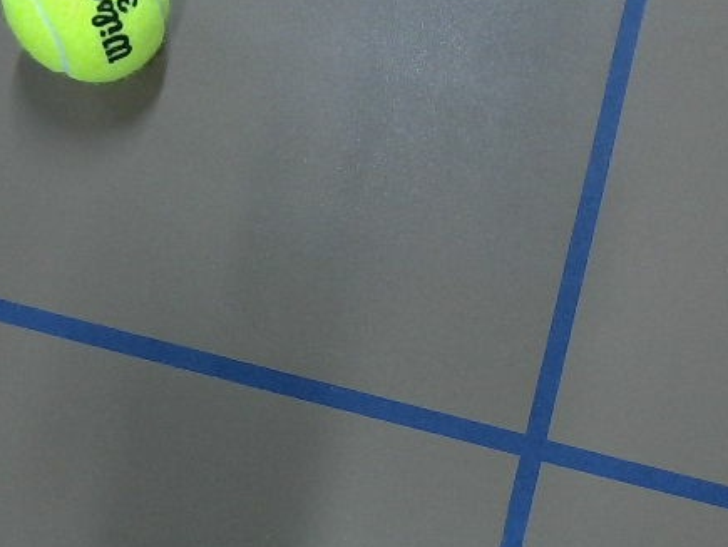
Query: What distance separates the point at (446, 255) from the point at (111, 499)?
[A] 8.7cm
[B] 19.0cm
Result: B
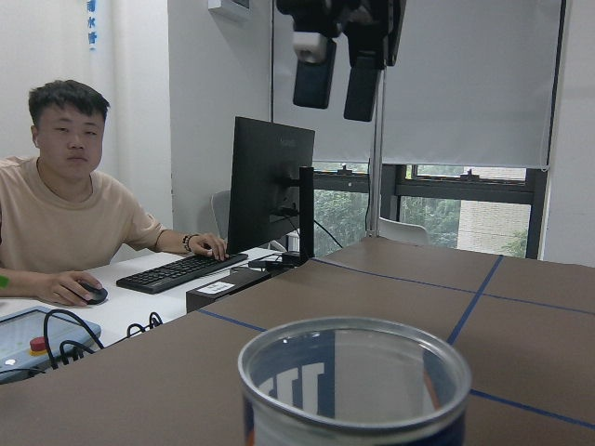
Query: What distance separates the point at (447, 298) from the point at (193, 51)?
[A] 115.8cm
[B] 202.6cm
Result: B
